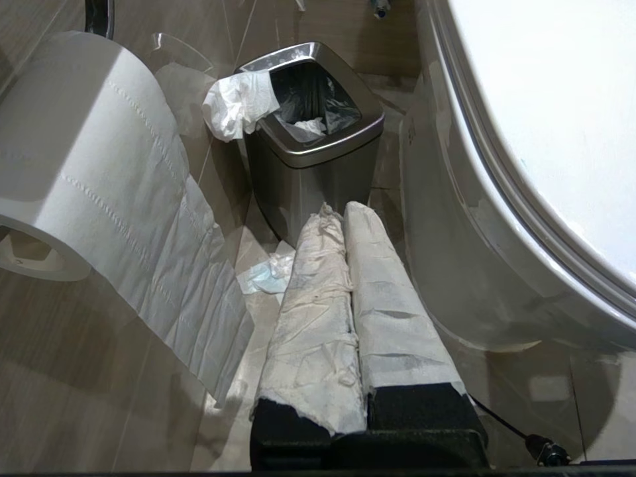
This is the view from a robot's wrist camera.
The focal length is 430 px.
**Question:** How far does the camera sit from the spot at 610,152 (m)?
**Answer:** 0.376 meters

**Question:** What's the camera depth reading for the spot at 252,368 (m)?
**Answer:** 0.724 meters

**Question:** Please estimate how far the spot at 6,384 lies from the spot at 252,368. Answer in m.
**Answer:** 0.481 meters

**Question:** Which is farther from the spot the photo was taken from, the spot at 84,438 or the spot at 6,436?
**Answer:** The spot at 84,438

**Question:** What's the range from the camera to the spot at 6,384 (m)?
**Answer:** 0.270 meters

**Question:** Along the viewing direction, how far away is the spot at 459,61 (m)?
**Answer:** 0.466 meters

**Question:** What's the depth of the spot at 100,167 in this frame (m)?
**Answer:** 0.188 meters

**Question:** Please determine how far apart the spot at 610,152 and the spot at 84,438 are. Answer in m.
**Answer:** 0.524 meters

